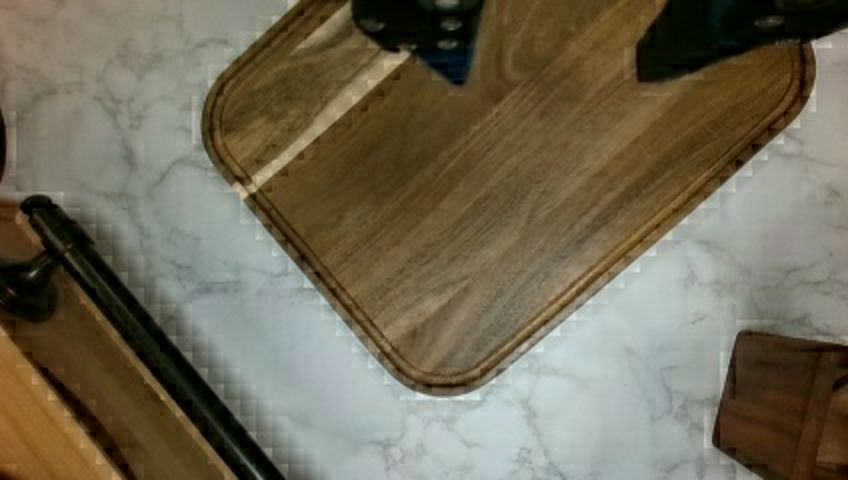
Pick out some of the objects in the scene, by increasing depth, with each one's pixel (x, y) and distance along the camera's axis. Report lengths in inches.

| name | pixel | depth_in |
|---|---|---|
| wooden cutting board | [41, 439] | 13.6 |
| dark wooden block | [783, 415] | 13.8 |
| wooden tray | [117, 401] | 15.8 |
| wooden cutting board | [451, 229] | 17.9 |

